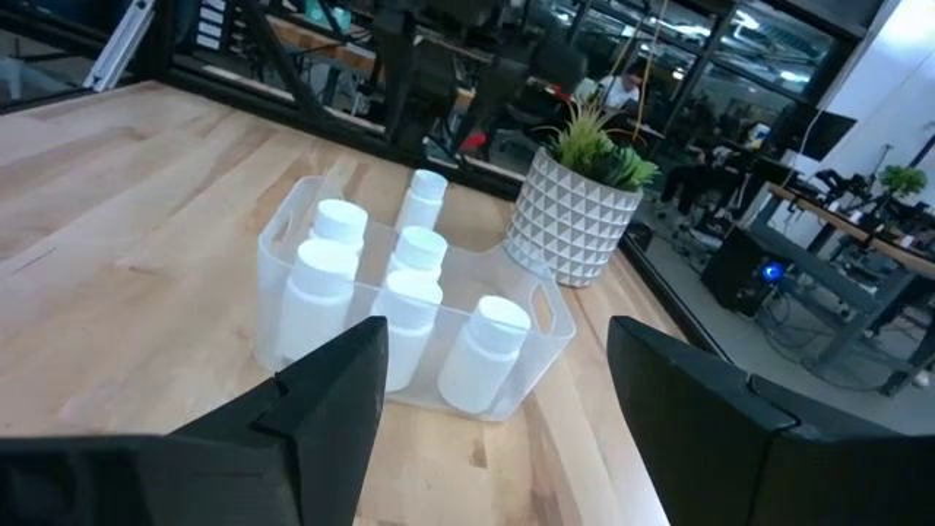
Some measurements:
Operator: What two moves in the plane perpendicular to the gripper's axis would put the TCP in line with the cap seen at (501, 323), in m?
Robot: Right by 0.012 metres, then down by 0.076 metres
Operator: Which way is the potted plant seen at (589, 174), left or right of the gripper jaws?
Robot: Right
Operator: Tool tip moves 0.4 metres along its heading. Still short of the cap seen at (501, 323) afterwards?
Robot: No
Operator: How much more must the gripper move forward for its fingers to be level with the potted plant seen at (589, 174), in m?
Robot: 0.423 metres
